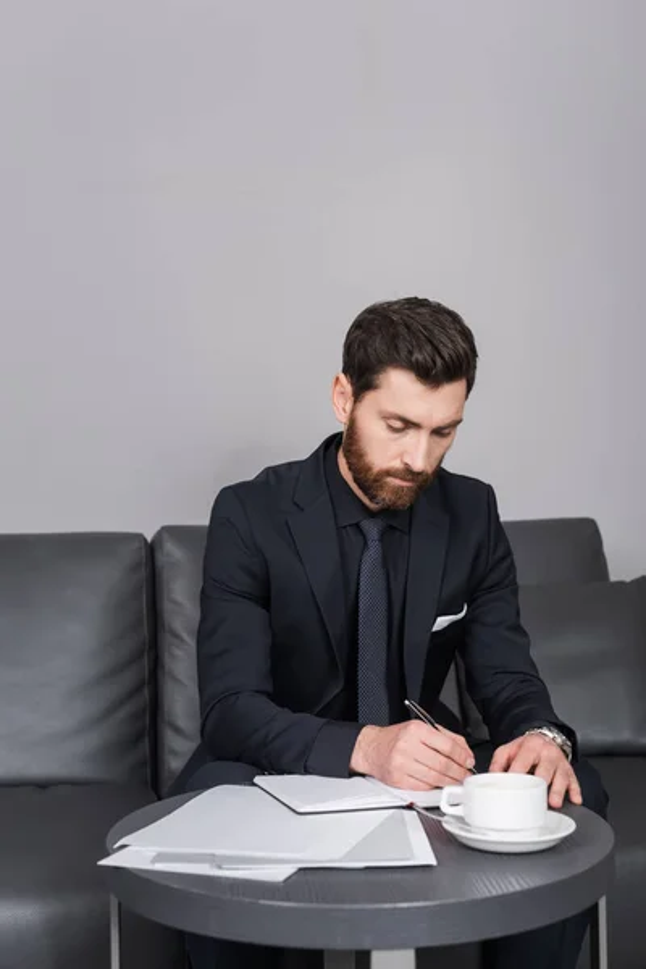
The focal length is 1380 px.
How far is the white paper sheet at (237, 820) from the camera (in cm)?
139.8
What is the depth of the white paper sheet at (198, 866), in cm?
129.6
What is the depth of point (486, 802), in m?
1.36
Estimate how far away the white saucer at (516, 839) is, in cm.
134.9
